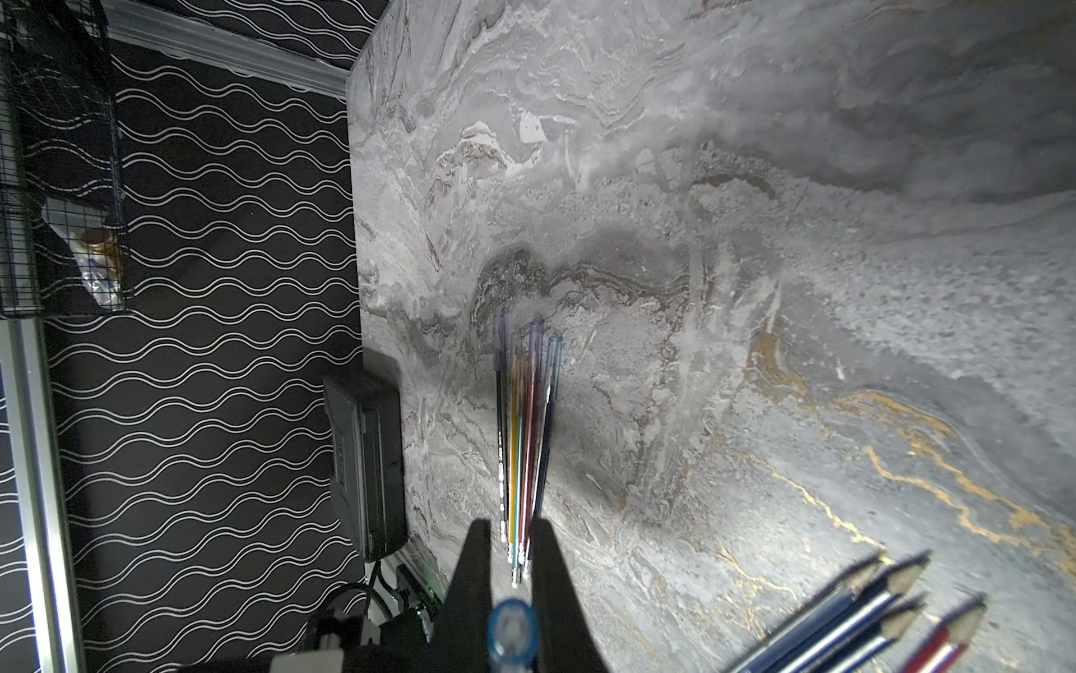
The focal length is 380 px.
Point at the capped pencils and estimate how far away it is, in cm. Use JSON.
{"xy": [524, 442], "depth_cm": 31.5}
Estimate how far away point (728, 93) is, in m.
0.182
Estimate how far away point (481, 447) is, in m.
0.378
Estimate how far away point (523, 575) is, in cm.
33.6
